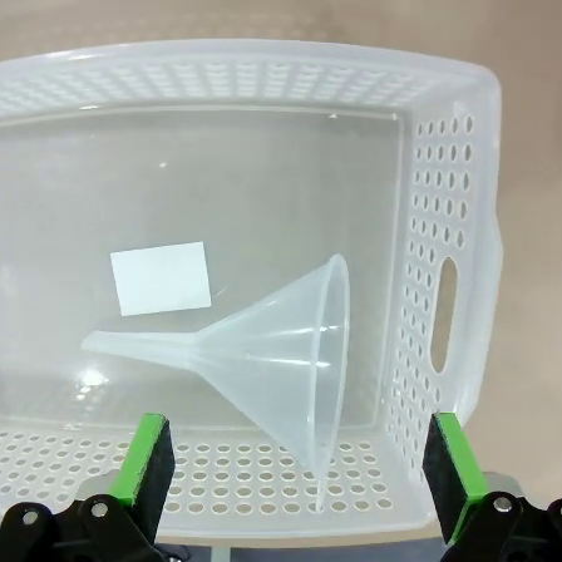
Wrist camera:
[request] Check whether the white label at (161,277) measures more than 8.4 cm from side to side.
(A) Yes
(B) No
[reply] B
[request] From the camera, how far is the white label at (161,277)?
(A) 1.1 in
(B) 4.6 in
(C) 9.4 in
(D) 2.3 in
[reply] C
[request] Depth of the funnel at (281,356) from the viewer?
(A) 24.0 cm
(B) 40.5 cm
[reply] A
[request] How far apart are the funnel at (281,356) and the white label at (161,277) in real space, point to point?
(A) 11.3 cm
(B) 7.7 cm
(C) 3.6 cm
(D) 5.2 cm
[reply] B
